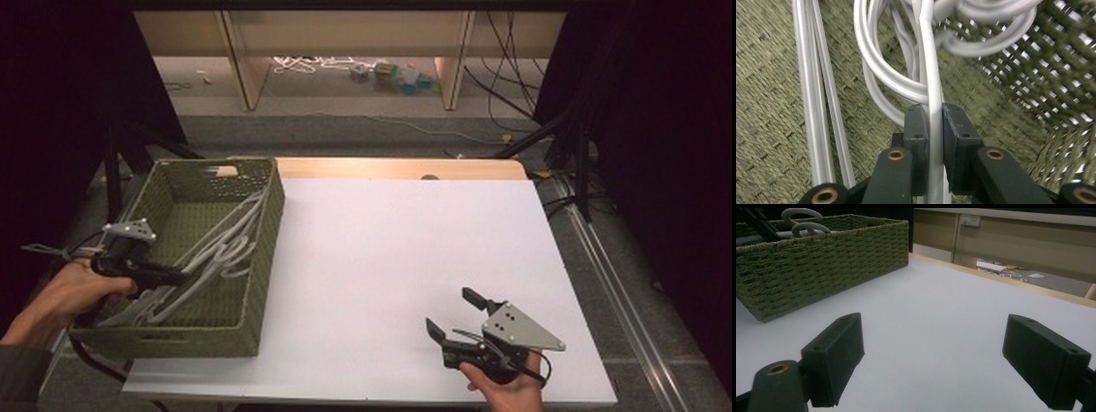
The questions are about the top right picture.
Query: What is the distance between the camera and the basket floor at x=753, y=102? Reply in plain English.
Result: Seen from the camera, the basket floor at x=753, y=102 lies at a depth of 19.0 centimeters.
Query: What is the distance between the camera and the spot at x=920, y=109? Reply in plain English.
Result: Seen from the camera, the spot at x=920, y=109 lies at a depth of 9.0 centimeters.
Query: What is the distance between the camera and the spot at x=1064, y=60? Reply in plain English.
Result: Seen from the camera, the spot at x=1064, y=60 lies at a depth of 15.7 centimeters.
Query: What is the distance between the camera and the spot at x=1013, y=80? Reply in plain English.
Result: Seen from the camera, the spot at x=1013, y=80 lies at a depth of 20.6 centimeters.
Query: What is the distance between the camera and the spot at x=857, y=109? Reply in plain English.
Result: Seen from the camera, the spot at x=857, y=109 lies at a depth of 20.1 centimeters.
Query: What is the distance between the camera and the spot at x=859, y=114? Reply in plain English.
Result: Seen from the camera, the spot at x=859, y=114 lies at a depth of 19.9 centimeters.
